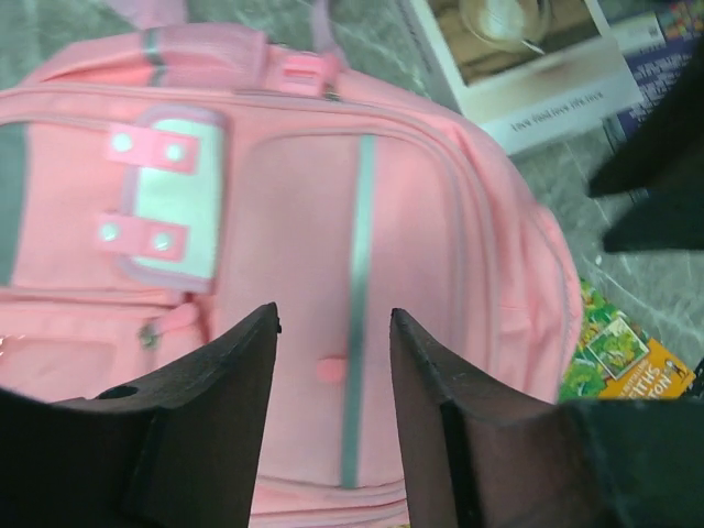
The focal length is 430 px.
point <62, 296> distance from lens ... 28 cm.
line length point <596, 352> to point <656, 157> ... 19 cm.
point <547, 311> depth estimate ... 29 cm.
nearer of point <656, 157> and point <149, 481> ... Point <149, 481>.
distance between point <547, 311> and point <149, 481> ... 29 cm.
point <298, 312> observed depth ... 28 cm.
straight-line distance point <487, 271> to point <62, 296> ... 28 cm.
